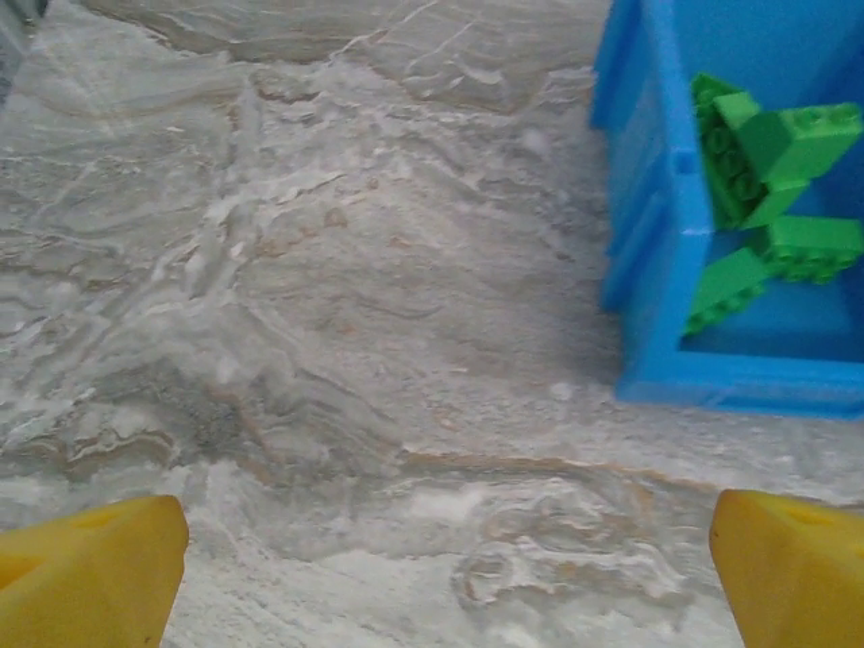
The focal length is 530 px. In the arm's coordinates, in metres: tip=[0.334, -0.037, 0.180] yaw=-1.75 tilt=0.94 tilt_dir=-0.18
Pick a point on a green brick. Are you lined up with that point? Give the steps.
Green brick: pixel (802, 249)
Where the gripper would land if it went straight down: (448, 574)
Gap right in the picture ≈ 0.185 m
Gap up in the picture ≈ 0.149 m
Picture right, in the arm's axes = (cos(yaw), sin(yaw)) = (cos(-1.75), sin(-1.75)) = (-0.178, -0.984)
Picture up, in the arm's axes = (-sin(yaw), cos(yaw)) = (0.984, -0.178)
Move = gap right × picture right + gap up × picture up = 0.185 × (-0.178, -0.984) + 0.149 × (0.984, -0.178) = (0.114, -0.209) m
New position = tip + move = (0.334, -0.037) + (0.114, -0.209) = (0.448, -0.246) m
Distance to move = √(0.114² + (-0.209)²) = 0.238 m
Lined up (within 0.02 m)? 0.238 ≥ 0.02, so no
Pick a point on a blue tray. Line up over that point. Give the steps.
Blue tray: pixel (775, 374)
Where the gripper would land if it went straight down: (448, 574)
Gap right in the picture ≈ 0.138 m
Gap up in the picture ≈ 0.072 m
Picture right, in the arm's axes = (cos(yaw), sin(yaw)) = (cos(-1.75), sin(-1.75)) = (-0.178, -0.984)
Picture up, in the arm's axes = (-sin(yaw), cos(yaw)) = (0.984, -0.178)
Move = gap right × picture right + gap up × picture up = 0.138 × (-0.178, -0.984) + 0.072 × (0.984, -0.178) = (0.046, -0.149) m
New position = tip + move = (0.334, -0.037) + (0.046, -0.149) = (0.380, -0.186) m
Distance to move = √(0.046² + (-0.149)²) = 0.156 m
Already lined up (within 0.02 m)? 0.156 ≥ 0.02, so no
